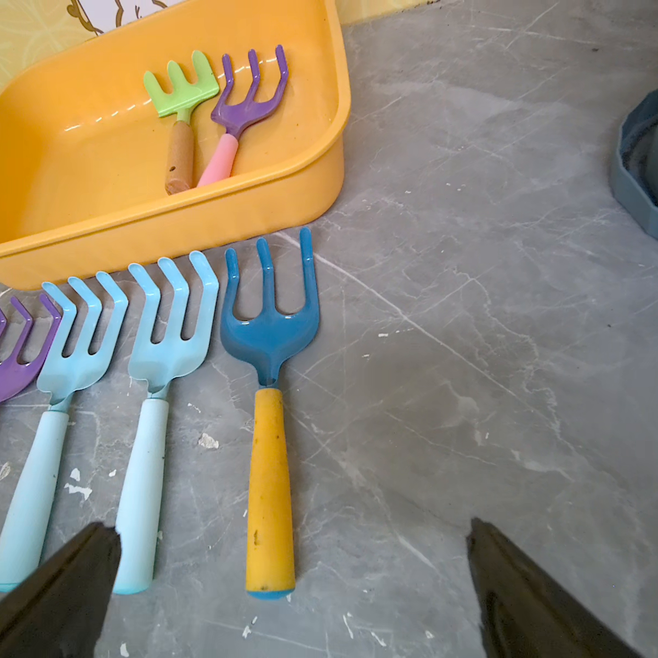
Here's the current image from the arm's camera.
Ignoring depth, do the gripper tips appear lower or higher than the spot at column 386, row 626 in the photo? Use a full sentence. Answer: In the photo, the gripper tips appear higher than the spot at column 386, row 626.
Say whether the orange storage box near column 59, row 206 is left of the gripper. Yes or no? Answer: Yes
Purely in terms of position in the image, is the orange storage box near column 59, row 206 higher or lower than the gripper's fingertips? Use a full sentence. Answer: The orange storage box near column 59, row 206 is higher in the image.
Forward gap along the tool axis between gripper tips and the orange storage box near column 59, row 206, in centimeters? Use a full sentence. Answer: Moving straight along its axis, the tool tip reaches the level of the orange storage box near column 59, row 206 after 34.2 centimeters.
